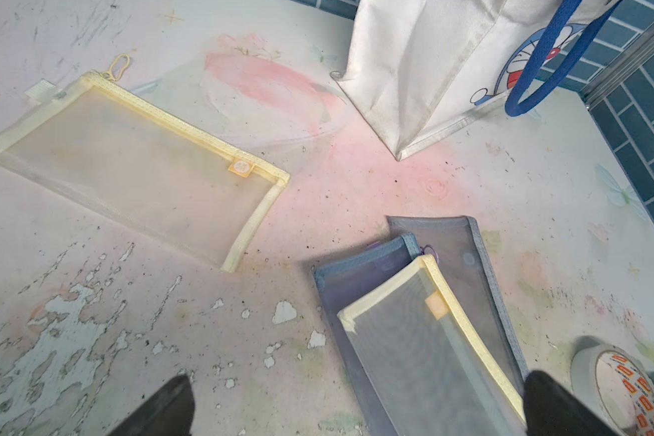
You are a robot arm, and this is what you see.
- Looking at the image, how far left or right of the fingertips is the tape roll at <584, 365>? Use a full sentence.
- The left/right gap between the gripper fingers and the tape roll at <584, 365> measures 23.7 cm right.
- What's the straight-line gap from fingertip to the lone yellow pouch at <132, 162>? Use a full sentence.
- The distance separating the lone yellow pouch at <132, 162> from the fingertips is 30.4 cm.
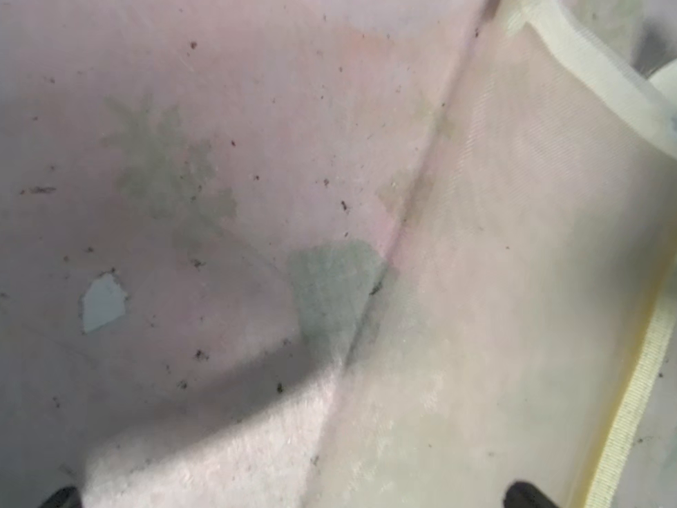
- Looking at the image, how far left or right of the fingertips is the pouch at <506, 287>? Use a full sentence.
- The left/right gap between the gripper fingers and the pouch at <506, 287> measures 6.7 cm right.
